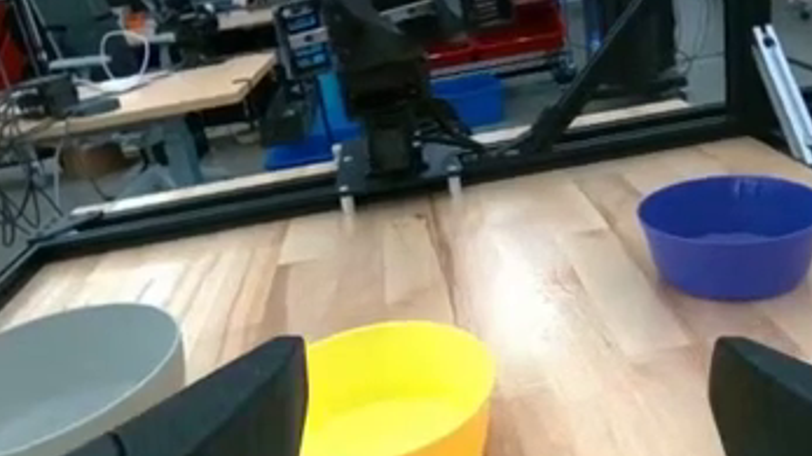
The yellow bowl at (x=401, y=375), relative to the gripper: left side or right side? left
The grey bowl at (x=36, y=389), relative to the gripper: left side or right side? left
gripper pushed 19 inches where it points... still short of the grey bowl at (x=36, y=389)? No.
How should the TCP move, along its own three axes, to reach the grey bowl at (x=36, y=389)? Left: 10.3 inches, down: 7.3 inches and forward: 12.0 inches.
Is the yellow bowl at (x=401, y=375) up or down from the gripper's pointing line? Down.
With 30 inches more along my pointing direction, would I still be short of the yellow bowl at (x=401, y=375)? No.
